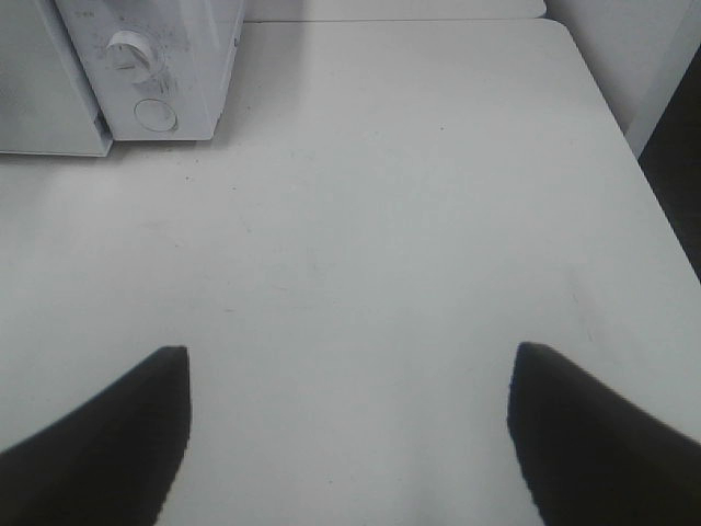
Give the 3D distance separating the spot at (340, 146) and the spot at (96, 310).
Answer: approximately 26.3 centimeters
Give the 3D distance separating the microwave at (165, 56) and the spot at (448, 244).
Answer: approximately 27.9 centimeters
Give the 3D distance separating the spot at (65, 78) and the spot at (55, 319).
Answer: approximately 20.4 centimeters
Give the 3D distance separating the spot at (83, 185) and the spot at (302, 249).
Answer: approximately 21.7 centimeters
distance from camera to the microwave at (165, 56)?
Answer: approximately 45.0 centimeters
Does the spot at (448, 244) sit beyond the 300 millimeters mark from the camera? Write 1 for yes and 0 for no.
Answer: 1
